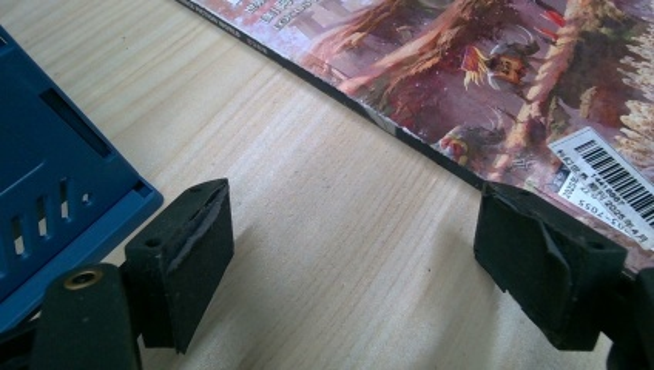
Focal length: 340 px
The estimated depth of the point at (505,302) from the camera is 0.099 m.
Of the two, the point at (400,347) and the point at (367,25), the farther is the point at (367,25).
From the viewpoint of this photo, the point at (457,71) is 0.137 m away.
